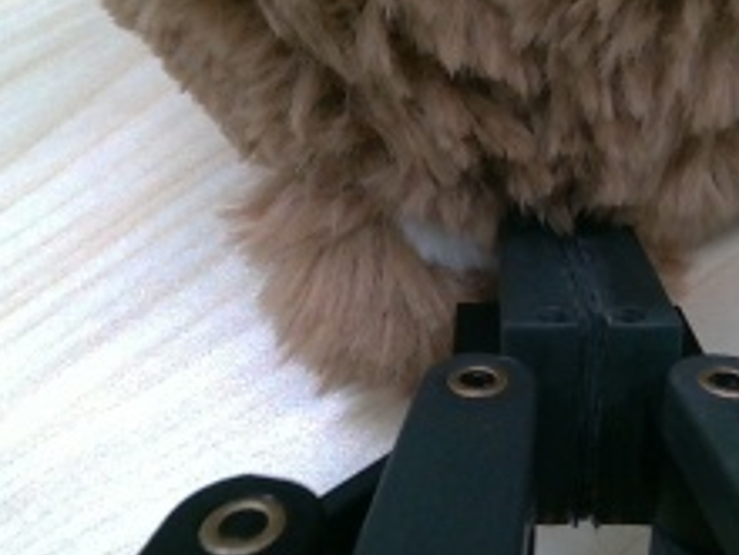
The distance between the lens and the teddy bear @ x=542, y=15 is 6.7 cm.
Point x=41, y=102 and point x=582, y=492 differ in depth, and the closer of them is point x=582, y=492.
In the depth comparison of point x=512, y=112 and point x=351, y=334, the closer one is point x=512, y=112.
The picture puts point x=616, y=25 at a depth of 6.7 cm.
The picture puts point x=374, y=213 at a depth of 9.8 cm.
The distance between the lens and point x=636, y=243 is 8.5 cm.
